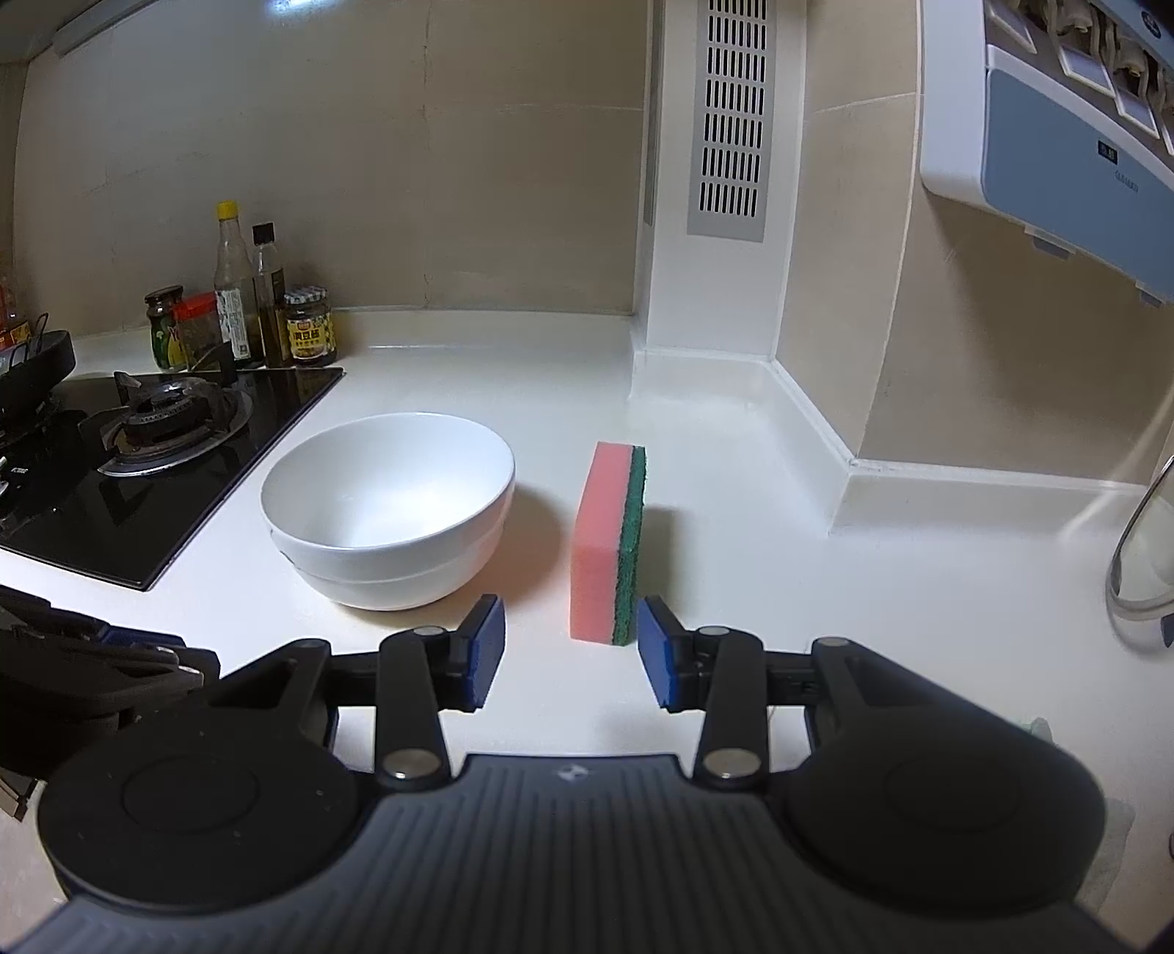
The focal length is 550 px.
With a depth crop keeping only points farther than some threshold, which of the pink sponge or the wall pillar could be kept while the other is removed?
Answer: the wall pillar
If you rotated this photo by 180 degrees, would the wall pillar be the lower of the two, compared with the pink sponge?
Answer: yes
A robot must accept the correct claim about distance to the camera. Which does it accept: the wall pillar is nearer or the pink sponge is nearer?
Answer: the pink sponge is nearer
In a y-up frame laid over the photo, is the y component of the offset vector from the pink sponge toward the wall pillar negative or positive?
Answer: positive
